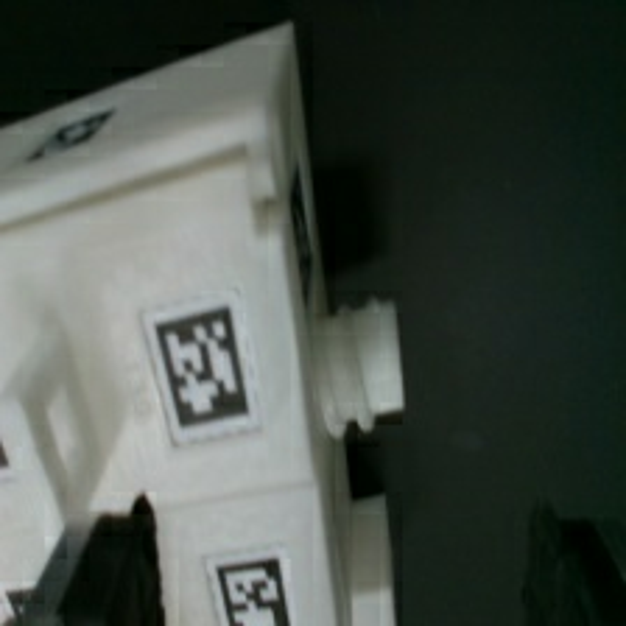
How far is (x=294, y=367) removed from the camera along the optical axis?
113 millimetres

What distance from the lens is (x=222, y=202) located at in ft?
0.336

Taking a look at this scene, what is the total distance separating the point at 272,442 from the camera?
12.1 cm

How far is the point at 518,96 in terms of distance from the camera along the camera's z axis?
5.81 inches

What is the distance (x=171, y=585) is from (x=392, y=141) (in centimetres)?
11.0

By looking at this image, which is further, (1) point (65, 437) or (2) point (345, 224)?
(2) point (345, 224)

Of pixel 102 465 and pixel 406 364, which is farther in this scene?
pixel 406 364

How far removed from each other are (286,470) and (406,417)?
0.078 metres

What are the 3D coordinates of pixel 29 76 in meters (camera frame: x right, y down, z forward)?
(-0.100, -0.045, 0.153)

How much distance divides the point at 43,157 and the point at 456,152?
12.7 cm

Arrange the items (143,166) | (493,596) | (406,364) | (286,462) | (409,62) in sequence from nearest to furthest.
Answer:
(143,166) < (286,462) < (409,62) < (406,364) < (493,596)

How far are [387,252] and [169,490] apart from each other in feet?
0.292

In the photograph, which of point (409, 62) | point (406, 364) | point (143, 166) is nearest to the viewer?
point (143, 166)

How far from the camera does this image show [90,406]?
0.121 metres

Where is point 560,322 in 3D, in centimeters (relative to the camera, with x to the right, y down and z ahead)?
(9.3, 0.3, 17.0)

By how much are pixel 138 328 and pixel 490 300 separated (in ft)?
0.411

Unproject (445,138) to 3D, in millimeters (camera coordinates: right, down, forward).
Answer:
(44, -33, 153)

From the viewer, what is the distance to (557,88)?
146 millimetres

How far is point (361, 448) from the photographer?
0.630 ft

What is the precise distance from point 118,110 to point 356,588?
130 millimetres

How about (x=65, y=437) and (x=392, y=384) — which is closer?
(x=65, y=437)

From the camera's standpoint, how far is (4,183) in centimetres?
11.0

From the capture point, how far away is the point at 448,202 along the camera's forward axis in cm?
15.9
